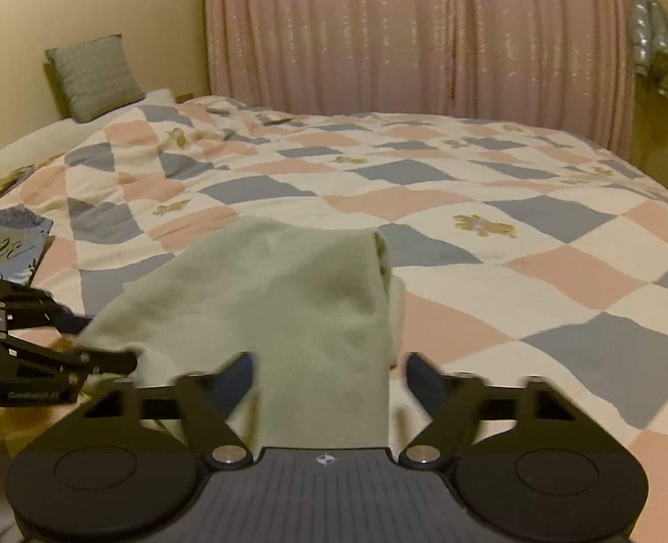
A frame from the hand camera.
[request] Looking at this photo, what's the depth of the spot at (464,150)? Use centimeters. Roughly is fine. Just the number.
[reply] 75
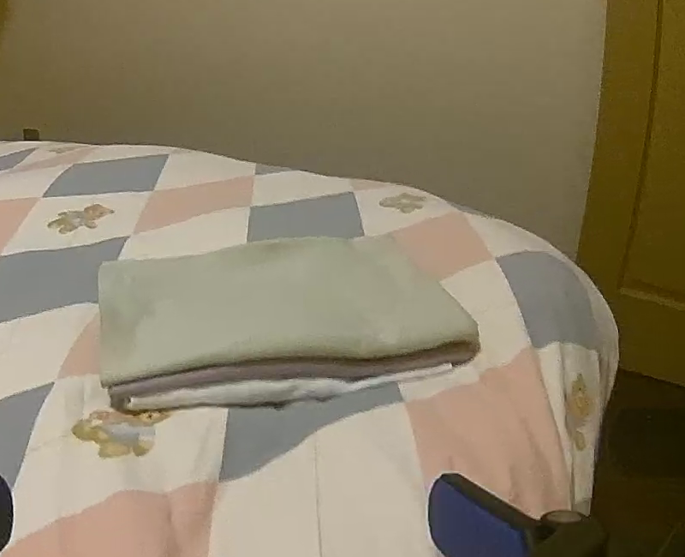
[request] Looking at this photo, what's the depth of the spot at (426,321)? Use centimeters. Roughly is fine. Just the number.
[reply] 48
